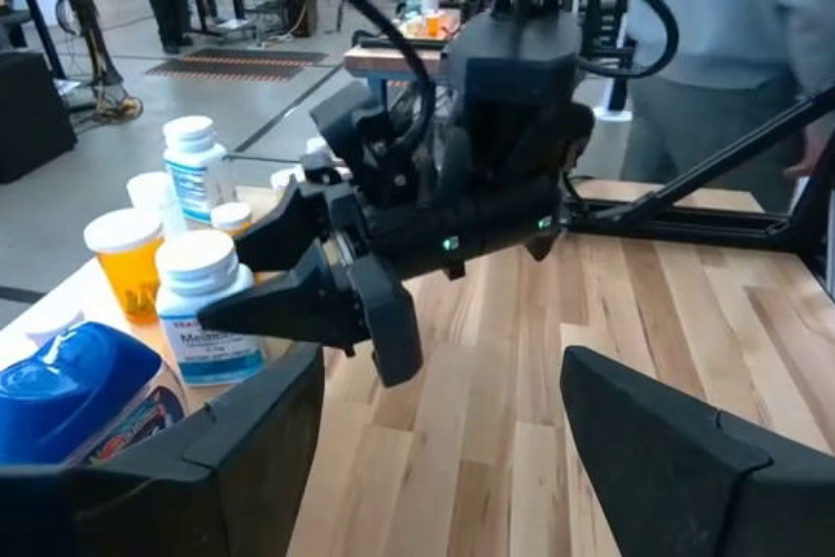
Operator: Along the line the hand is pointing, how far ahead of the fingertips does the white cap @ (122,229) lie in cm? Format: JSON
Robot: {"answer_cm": 20.8}
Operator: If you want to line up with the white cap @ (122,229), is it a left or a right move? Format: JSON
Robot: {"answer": "left"}
